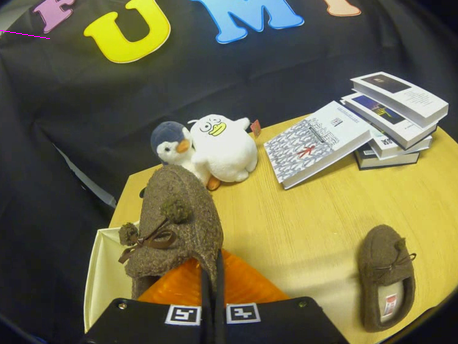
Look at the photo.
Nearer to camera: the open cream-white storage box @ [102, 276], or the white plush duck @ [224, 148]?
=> open cream-white storage box
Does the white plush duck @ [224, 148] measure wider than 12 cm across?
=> yes
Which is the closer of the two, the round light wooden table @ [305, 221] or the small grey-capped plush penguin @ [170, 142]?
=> round light wooden table
